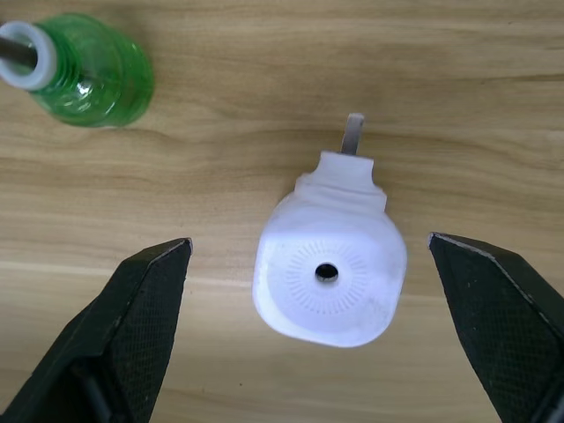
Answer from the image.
From where this photo was taken, how far away is the spot at [533, 70] in centimeters? Number only.
Answer: 14.0
Find the distance between the spot at [434, 159] and the camera. (in centimeters) Number only.
Answer: 15.1
the depth at the spot at [536, 161] in centimeters? Number only.
Answer: 14.9
Distance to the spot at [476, 191] exceeds distance to the spot at [34, 77] by how much in centimeters? Number only.
Answer: 4.3
Measure the straight-line distance from the spot at [434, 159] to the spot at [476, 191]. (in centimeters) Number only.
Answer: 2.4
